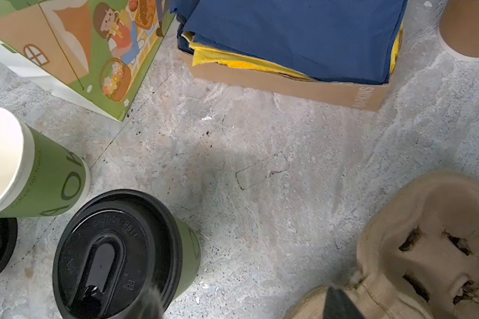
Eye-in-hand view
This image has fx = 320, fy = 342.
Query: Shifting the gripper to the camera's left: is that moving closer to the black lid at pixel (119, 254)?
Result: yes
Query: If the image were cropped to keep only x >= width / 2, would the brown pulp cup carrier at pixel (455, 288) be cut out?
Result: no
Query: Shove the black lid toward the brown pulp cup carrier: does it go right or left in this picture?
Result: right
